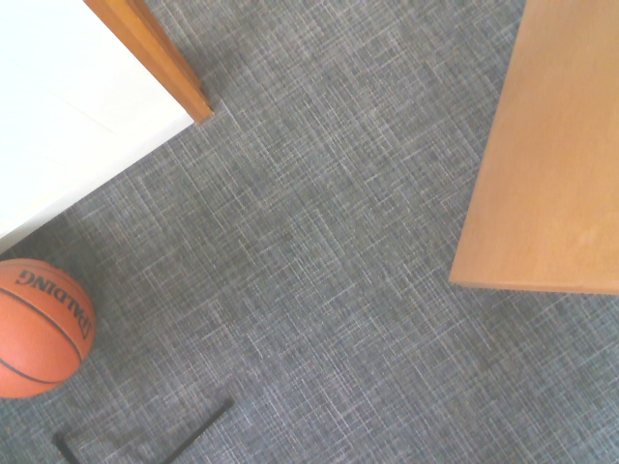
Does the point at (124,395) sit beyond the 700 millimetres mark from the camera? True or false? True
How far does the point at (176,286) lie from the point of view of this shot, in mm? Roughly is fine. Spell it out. One thousand one hundred thirty-seven millimetres
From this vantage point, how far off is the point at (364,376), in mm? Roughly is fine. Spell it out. One thousand one hundred four millimetres
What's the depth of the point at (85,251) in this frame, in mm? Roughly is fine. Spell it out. One thousand one hundred fifty-one millimetres
